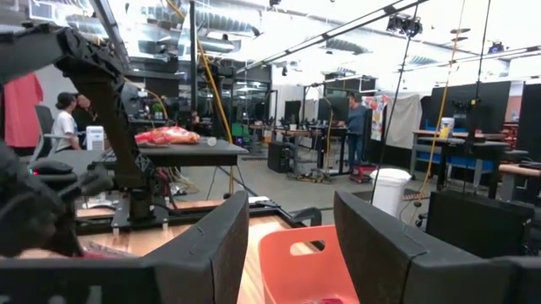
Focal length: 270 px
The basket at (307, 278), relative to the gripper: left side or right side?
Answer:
That's right.
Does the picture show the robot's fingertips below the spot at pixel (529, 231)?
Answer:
No.
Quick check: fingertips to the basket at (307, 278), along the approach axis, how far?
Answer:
I'd say 24 cm.
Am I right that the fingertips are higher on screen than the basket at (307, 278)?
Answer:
Yes.
